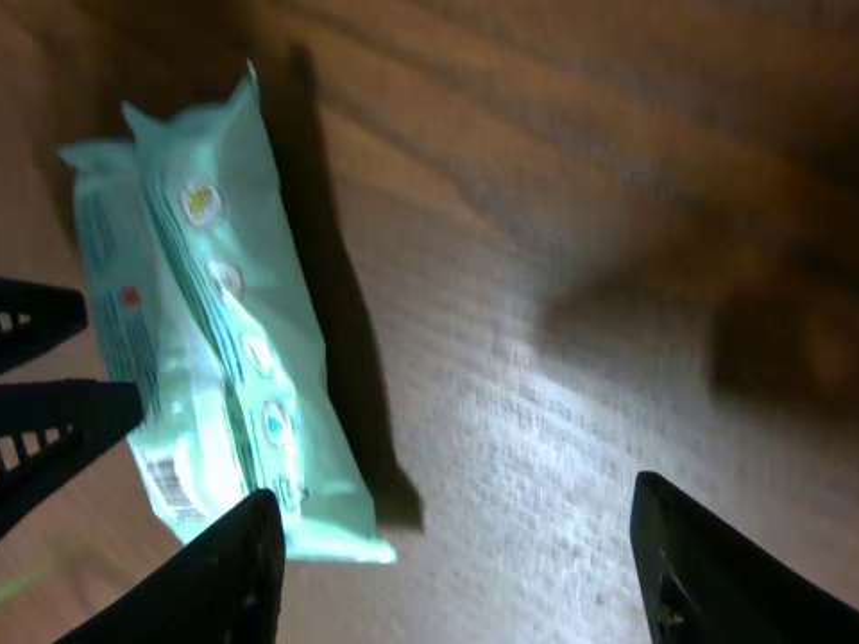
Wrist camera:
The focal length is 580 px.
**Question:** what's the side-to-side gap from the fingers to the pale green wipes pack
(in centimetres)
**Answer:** Left by 6.0 cm

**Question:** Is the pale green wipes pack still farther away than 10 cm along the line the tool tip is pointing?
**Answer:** No

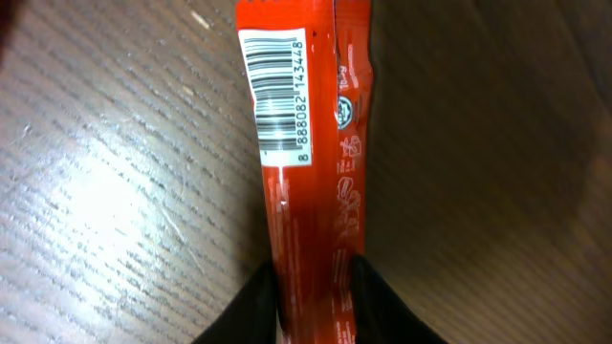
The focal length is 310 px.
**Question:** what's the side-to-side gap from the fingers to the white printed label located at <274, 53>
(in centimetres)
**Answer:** Left by 0.6 cm

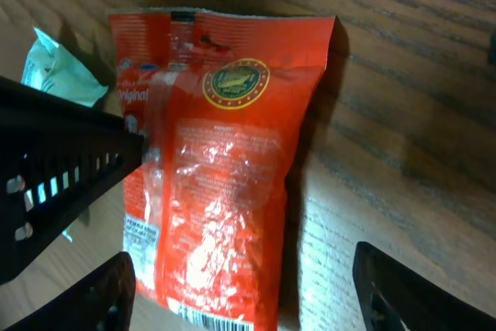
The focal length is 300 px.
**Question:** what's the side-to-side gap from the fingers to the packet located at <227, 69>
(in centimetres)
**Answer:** Left by 0.4 cm

